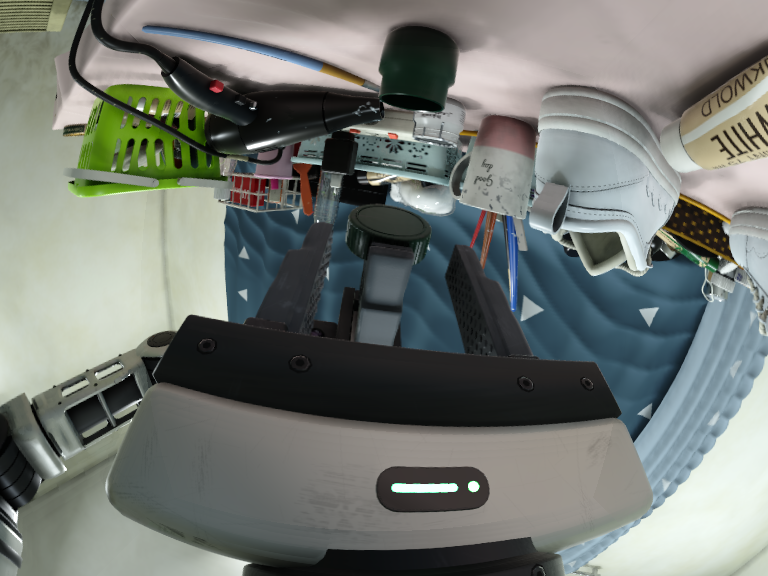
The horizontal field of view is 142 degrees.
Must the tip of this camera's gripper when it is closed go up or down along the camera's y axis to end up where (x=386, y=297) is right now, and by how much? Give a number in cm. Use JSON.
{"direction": "down", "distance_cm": 2.3}

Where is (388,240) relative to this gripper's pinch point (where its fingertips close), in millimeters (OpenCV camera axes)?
(-2, -4, -6)

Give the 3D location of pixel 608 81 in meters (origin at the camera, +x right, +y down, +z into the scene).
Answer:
(0.125, -0.115, 0.112)

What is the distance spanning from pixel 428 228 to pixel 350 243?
42 millimetres

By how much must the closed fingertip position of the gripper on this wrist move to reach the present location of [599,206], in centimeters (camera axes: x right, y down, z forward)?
(12.9, -3.2, 0.2)

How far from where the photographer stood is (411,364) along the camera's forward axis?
0.211ft

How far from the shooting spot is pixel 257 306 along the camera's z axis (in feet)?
3.686

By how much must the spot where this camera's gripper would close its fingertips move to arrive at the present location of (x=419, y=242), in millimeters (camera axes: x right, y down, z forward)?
(14, -4, -1)

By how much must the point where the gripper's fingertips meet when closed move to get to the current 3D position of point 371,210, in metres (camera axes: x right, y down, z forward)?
(-0.011, -0.025, 0.017)

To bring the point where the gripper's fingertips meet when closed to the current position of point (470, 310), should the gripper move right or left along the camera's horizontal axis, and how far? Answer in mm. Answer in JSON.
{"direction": "right", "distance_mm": 30}

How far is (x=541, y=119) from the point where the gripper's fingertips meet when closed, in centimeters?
14.0

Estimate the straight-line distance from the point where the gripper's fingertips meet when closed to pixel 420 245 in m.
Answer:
0.015

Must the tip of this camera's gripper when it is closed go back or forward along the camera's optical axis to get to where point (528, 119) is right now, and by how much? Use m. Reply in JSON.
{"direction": "forward", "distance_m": 0.096}

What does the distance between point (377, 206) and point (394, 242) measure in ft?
0.130

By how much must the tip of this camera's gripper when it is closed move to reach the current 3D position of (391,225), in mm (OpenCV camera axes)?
(0, -14, 5)

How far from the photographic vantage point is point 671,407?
0.508 m

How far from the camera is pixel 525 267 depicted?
2.151 ft

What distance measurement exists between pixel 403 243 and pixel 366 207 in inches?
1.51

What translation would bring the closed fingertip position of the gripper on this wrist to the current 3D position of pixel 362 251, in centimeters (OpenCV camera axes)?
(-1.5, 0.0, 0.1)

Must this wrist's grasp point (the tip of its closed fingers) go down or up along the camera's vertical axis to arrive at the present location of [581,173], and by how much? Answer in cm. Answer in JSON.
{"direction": "up", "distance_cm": 5.0}
